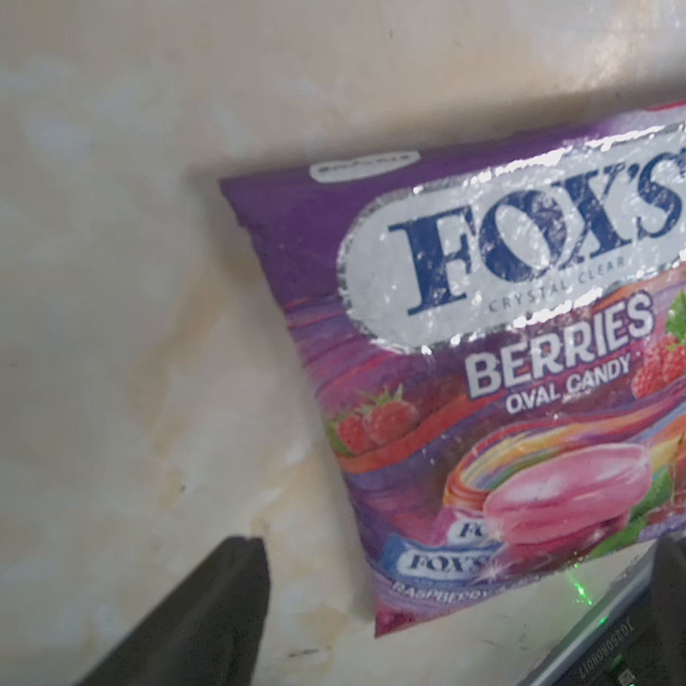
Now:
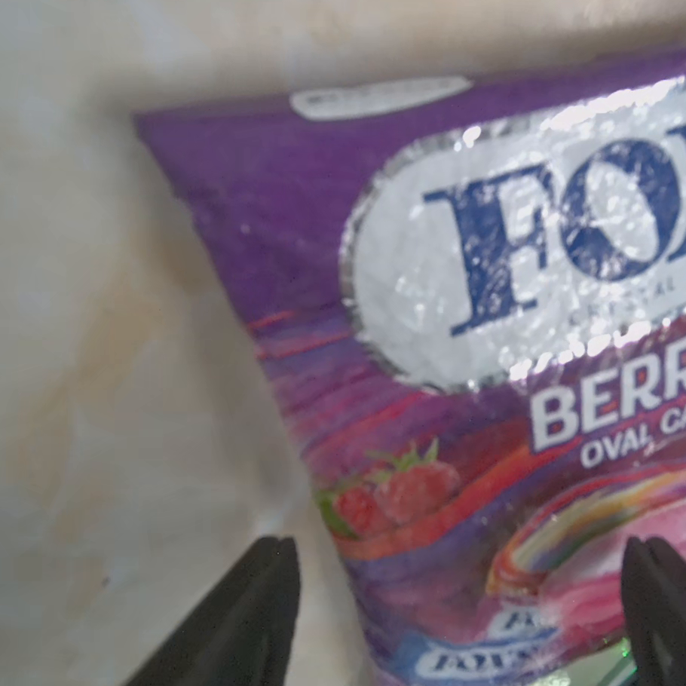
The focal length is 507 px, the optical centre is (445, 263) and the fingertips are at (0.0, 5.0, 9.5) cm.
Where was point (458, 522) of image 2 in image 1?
[419, 447]
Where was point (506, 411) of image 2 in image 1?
[448, 368]
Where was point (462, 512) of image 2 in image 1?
[422, 439]
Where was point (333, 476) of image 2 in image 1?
[335, 410]
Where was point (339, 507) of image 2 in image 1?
[339, 432]
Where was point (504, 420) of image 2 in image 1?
[448, 374]
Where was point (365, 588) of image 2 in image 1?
[358, 497]
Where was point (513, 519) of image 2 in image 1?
[459, 447]
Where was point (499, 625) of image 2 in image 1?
[455, 532]
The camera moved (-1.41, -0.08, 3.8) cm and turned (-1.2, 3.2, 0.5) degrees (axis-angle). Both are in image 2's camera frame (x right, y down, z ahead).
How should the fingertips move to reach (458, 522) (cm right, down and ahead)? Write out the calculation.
Same point in image 1: (419, 447)
Lens distortion: small
With the camera's turn undone = (419, 447) rotated by (1.2, -3.2, -0.5) degrees = (392, 436)
Disparity in y = 436 − 522 = -86 px
Pixels from centre = 436 − 263 = 173 px
Depth = (focal length × move down − pixels from centre × move ahead) ÷ disparity = (507 × (-0.08) − 173 × 3.8) ÷ (-86) = (-40.56 − 657.4) ÷ (-86) = -697.96 ÷ (-86) = 8.1 cm
Right of the camera ≈ 0.2 cm
Down from the camera ≈ 3.9 cm
From the fingertips = (right, down, depth) − fingertips = (0.2, 3.9, 8.1) − (0.0, 5.0, 9.5) = (0.2, -1.1, -1.4) cm
Is that point where the fingertips would close? maybe
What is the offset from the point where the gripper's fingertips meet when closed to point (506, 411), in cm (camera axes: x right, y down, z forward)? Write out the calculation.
Same point in image 1: (448, 368)
Lens distortion: small
With the camera's turn undone = (448, 368) rotated by (1.2, -3.2, -0.5) degrees = (421, 357)
Disparity in x = 421 − 506 = -85 px
Pixels from centre = 421 − 445 = -24 px
Depth = (focal length × move right − pixels from centre × move ahead) ÷ disparity = (507 × (-1.41) − (-24) × 3.8) ÷ (-85) = (-714.87 − (-91.2)) ÷ (-85) = -623.67 ÷ (-85) = 7.3 cm
Right of the camera = (x − centre x) × depth ÷ focal length = (506 − 445) × 7.3 ÷ 507 = 0.9 cm
Down from the camera = (y − centre y) × depth ÷ focal length = (411 − 263) × 7.3 ÷ 507 = 2.1 cm
From the fingertips = (right, down, depth) − fingertips = (0.9, 2.1, 7.3) − (0.0, 5.0, 9.5) = (0.9, -2.9, -2.2) cm
Is that point where the fingertips would close? no
